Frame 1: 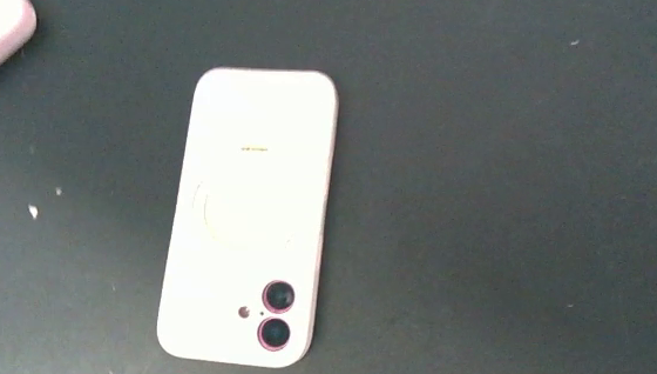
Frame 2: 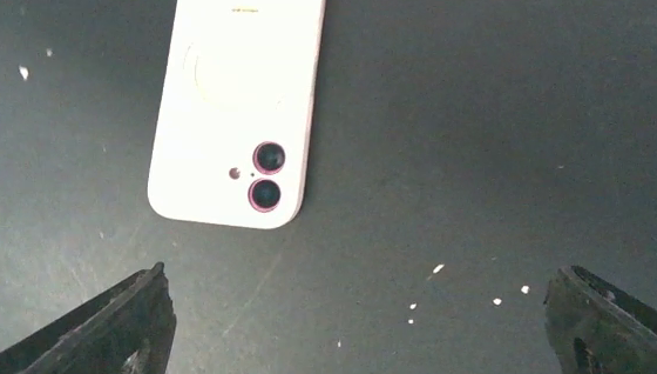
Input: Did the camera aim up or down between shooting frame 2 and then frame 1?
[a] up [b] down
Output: a
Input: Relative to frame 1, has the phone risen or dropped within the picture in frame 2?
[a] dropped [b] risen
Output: b
